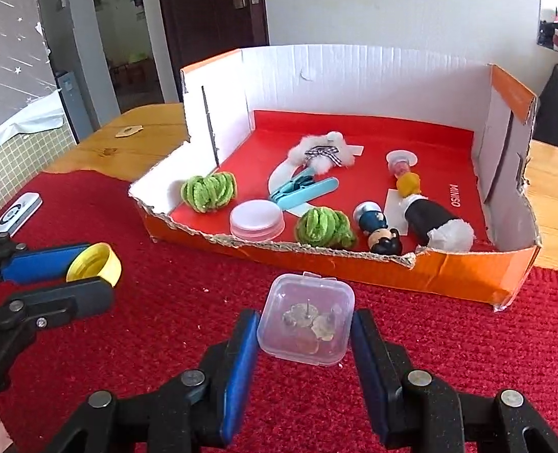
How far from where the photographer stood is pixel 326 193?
0.874 feet

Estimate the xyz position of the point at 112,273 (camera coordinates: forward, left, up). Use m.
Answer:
(0.135, 0.080, -0.022)

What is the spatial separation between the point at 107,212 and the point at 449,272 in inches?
12.18

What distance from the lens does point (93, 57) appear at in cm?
209.1

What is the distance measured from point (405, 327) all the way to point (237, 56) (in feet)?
1.04

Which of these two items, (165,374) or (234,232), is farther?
(234,232)

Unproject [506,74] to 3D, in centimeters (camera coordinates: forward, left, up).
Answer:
(18.9, -18.5, 13.0)

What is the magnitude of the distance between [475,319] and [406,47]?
50.70 inches

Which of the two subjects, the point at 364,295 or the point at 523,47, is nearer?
the point at 364,295

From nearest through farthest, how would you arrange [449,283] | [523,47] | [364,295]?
1. [449,283]
2. [364,295]
3. [523,47]

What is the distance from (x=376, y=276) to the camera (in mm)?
173

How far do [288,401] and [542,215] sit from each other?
0.28 m

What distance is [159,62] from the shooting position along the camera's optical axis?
1.70 meters

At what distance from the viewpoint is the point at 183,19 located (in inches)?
49.53

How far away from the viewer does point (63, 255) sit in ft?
0.46

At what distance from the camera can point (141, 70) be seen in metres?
4.03

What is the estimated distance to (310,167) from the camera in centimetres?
28.0

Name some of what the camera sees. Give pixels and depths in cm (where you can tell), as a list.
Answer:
- small clear plastic box [305,326]
- cardboard box [458,269]: 13.8 cm
